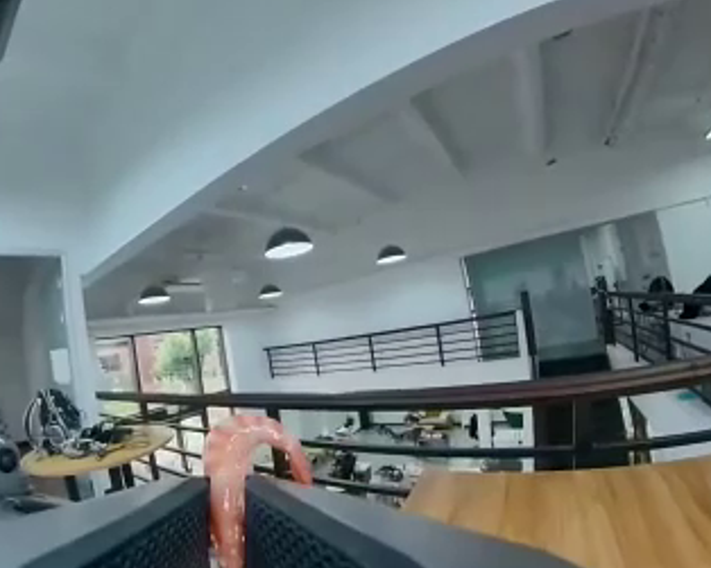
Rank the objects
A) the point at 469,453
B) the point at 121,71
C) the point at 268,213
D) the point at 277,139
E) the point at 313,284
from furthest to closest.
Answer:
1. the point at 313,284
2. the point at 268,213
3. the point at 121,71
4. the point at 277,139
5. the point at 469,453

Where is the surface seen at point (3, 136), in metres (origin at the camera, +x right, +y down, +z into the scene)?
(-2.860, -1.461, 1.847)

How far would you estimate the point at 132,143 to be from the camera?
208.4 centimetres

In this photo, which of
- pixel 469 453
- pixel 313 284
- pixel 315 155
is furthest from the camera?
pixel 313 284

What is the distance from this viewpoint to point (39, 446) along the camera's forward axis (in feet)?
3.995

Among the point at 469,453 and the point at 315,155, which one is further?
the point at 315,155

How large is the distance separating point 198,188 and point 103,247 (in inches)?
51.72

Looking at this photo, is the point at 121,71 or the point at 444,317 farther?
the point at 444,317

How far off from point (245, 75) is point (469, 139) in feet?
14.316

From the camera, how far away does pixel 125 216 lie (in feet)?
6.852

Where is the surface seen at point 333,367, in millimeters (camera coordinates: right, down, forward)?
(-442, 1919, 7896)

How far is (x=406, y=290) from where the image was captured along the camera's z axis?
7189 mm

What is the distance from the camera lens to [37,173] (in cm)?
215.8

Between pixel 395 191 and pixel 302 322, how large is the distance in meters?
3.772

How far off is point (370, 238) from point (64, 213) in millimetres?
5636

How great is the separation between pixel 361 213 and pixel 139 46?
4885 millimetres

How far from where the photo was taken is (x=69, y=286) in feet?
7.480

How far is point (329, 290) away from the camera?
795.0cm

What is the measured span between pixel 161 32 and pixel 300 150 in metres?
1.604

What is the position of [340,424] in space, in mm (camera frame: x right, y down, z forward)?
(-267, 4025, 9634)

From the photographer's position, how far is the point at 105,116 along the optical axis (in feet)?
7.571

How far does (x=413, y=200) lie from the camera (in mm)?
6787

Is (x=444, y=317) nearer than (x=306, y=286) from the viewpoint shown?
Yes
